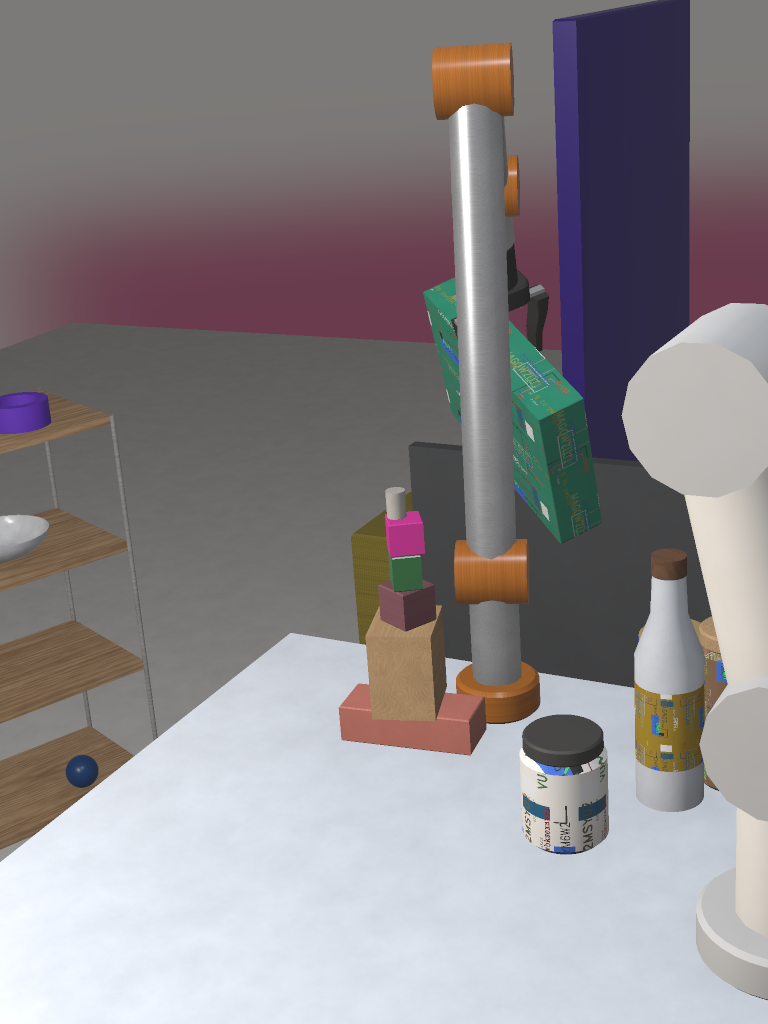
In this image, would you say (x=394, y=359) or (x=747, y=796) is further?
(x=394, y=359)

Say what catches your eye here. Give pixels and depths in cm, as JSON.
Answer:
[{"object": "block", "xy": [407, 606], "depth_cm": 141.0}]

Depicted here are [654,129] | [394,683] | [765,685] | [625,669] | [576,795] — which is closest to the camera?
[765,685]

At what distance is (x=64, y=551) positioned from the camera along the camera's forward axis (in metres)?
2.922

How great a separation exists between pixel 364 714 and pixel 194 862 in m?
0.243

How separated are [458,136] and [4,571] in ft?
5.680

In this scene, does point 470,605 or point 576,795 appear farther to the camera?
point 470,605

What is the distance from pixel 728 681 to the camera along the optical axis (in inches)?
41.98

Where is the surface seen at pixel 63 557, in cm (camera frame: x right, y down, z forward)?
(-61.3, 8.7, 289.2)

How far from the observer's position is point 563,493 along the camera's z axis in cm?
174.4

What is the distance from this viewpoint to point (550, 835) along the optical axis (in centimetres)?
126.6

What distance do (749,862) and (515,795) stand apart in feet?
1.033

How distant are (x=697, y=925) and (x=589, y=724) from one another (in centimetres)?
20.5

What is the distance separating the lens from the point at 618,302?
3.037m

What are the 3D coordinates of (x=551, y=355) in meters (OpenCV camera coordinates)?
(0.680, -0.636, 6.144)

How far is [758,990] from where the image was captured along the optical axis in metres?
1.081

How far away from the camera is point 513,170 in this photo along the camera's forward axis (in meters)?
1.585

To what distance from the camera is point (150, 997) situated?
3.724 feet
